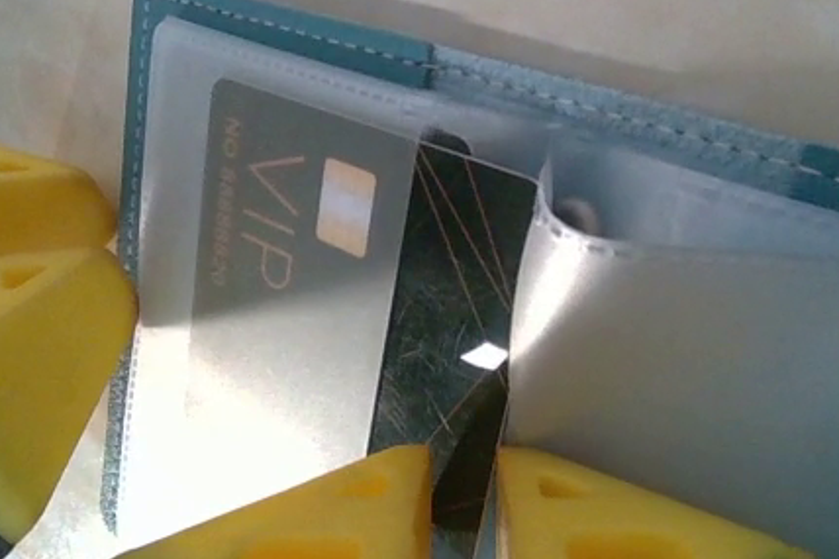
**Question:** What's the left-right, up-down, front-back correction to get the jaws on the raised sleeve near (775, 385) (centimeters)?
**Answer:** It needs 2.9 cm to the right, 2.4 cm up and 1.1 cm back.

**Question:** Fingertips: closer than 4 cm to the black credit card near (451, 285)?
**Answer:** Yes

